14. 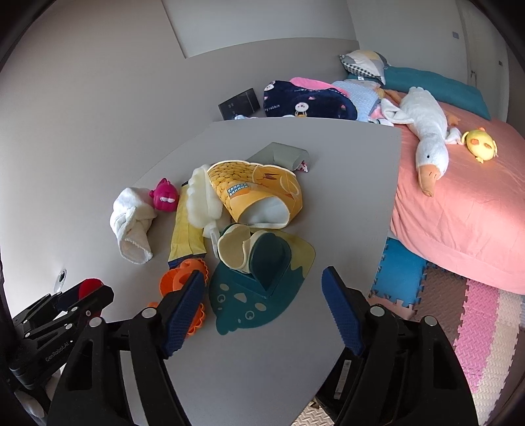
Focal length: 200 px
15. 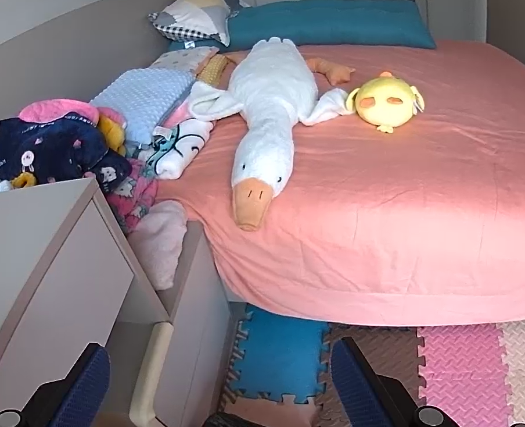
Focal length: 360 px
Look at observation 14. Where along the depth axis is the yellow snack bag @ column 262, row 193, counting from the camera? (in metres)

0.155 m.

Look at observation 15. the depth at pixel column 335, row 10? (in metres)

1.608 m.

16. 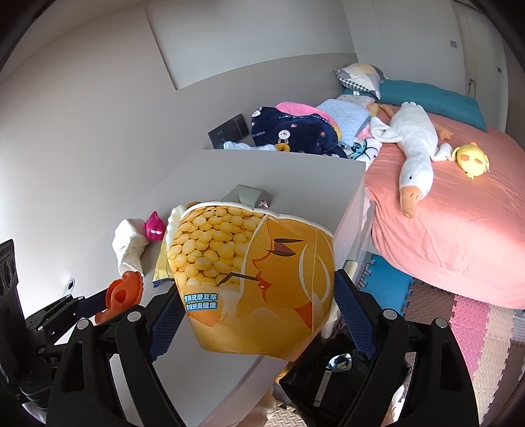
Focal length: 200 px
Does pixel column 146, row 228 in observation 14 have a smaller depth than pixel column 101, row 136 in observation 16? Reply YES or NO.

YES.

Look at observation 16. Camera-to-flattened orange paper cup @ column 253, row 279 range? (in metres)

0.090 m.

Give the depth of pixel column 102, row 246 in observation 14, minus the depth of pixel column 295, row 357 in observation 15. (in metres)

-0.700 m.

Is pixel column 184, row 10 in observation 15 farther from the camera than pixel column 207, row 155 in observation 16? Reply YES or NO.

YES.

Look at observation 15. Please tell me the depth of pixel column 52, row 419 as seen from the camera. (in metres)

0.069 m.

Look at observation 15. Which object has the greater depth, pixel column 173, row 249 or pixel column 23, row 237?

Pixel column 173, row 249.

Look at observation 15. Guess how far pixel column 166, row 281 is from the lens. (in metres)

0.671 m.

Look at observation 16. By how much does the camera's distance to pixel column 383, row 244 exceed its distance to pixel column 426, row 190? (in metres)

0.220 m.

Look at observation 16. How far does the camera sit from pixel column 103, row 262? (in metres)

0.337 m.

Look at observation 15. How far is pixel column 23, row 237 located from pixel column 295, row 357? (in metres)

0.827 m.

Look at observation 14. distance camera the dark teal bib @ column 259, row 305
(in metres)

0.148 m.

